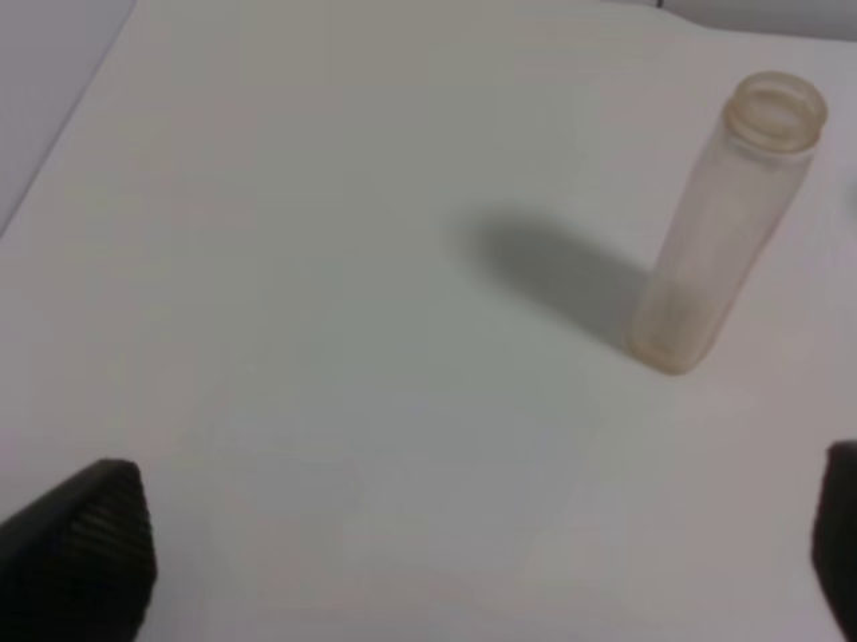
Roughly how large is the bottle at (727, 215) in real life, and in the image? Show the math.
Physical size ≈ 13.7 cm
Endpoints: (652, 366), (796, 78)
Apparent size = √((796 − 652)² + (366 − 78)²) = 322 px
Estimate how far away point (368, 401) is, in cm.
35.9
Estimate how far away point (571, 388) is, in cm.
36.7
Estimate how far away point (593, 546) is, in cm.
31.6
